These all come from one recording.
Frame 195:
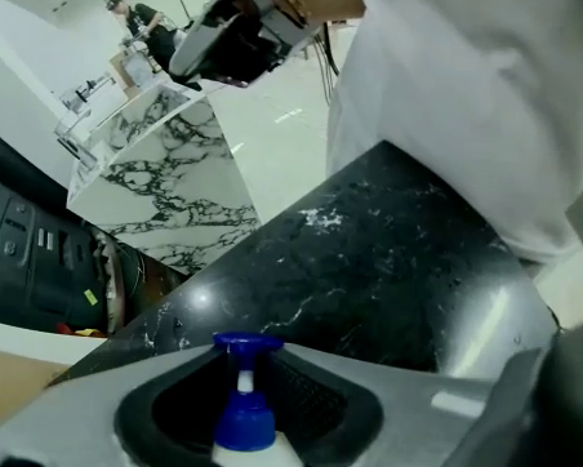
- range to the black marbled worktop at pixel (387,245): 139 millimeters
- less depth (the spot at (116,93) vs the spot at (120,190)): the spot at (120,190)
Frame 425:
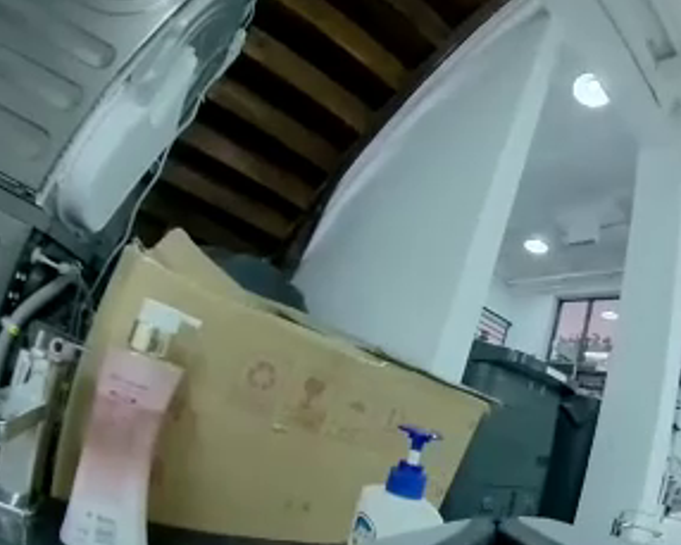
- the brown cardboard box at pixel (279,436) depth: 417 millimeters
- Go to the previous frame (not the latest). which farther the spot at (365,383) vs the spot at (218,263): the spot at (218,263)
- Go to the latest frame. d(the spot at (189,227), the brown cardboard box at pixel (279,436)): 2203 millimeters
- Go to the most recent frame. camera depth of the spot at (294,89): 1801 millimeters
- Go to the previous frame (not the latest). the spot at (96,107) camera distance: 806 millimeters
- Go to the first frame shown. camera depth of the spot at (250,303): 125 millimeters
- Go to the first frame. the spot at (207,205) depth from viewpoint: 640 millimeters
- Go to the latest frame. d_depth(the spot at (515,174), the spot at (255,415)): 567 millimeters
